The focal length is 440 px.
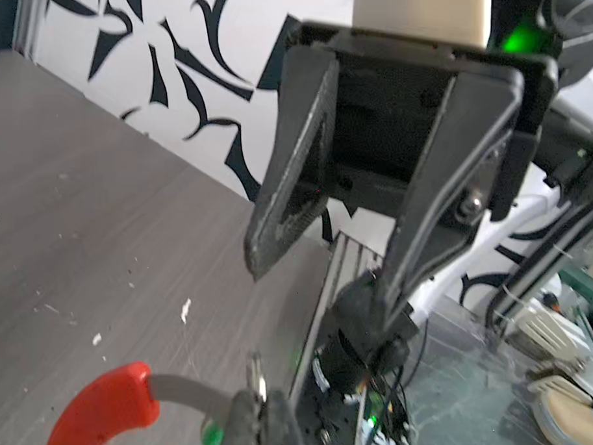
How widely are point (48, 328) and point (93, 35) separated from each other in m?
0.581

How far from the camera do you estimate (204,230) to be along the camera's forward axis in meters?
0.661

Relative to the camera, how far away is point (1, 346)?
1.315 ft

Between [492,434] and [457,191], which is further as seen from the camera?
[492,434]

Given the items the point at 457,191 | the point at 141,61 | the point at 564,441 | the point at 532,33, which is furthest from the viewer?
the point at 141,61

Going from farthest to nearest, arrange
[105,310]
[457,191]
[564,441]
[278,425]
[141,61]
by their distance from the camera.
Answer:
[141,61] → [564,441] → [105,310] → [457,191] → [278,425]

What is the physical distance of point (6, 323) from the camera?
1.371ft

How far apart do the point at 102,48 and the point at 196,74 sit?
0.676 ft

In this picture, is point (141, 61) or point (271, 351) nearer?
point (271, 351)

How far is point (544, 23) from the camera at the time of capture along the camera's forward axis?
0.776 ft

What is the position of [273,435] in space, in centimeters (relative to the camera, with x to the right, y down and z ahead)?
(-0.4, 3.5, 8.1)

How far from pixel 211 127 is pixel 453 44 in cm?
69.0

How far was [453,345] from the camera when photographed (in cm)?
74.1

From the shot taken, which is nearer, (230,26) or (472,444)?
(472,444)

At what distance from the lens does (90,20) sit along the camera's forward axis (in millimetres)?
773

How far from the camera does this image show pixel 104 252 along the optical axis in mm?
538

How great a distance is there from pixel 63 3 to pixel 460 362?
921mm

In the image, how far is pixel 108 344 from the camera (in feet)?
1.496

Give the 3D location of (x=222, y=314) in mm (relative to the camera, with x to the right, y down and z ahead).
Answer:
(-96, 106, 563)

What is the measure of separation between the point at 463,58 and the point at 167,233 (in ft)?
1.726

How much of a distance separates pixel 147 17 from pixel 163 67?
8.9 centimetres

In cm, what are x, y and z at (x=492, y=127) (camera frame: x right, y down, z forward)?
(6.0, -2.8, 13.8)

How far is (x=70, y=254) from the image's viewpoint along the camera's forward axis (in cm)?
51.1
